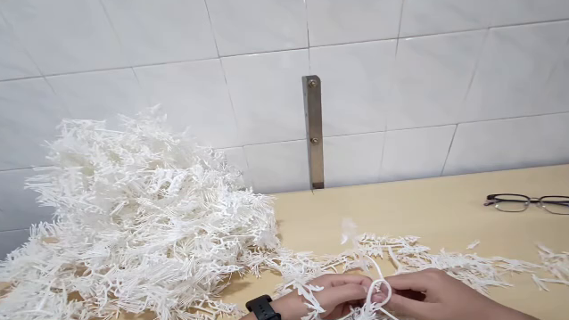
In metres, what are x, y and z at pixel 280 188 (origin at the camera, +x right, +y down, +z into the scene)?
(-0.011, 0.094, 0.677)

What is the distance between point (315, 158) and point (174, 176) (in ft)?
1.167

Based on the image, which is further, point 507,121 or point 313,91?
point 507,121

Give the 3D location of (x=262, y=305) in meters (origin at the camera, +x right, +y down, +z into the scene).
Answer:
(-0.024, 0.207, 0.266)

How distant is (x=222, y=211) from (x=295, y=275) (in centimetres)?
15.4

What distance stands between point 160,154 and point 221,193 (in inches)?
3.97

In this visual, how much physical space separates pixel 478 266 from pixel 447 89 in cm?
44.0

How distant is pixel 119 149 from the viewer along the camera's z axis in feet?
1.194

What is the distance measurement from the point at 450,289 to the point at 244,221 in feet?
0.839

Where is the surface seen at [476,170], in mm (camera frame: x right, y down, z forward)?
(463, 40, 701)

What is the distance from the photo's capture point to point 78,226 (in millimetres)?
357

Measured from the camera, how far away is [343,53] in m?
0.558

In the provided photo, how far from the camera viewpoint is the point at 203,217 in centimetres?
35.6

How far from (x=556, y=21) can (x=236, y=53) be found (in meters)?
0.523

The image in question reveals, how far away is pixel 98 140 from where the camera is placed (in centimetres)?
41.3

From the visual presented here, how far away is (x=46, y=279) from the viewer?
1.091ft

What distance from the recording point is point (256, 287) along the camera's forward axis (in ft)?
1.185

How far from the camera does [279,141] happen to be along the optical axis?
63.3 cm

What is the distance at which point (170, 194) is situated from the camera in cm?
33.6

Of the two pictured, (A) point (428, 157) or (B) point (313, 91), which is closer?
(B) point (313, 91)
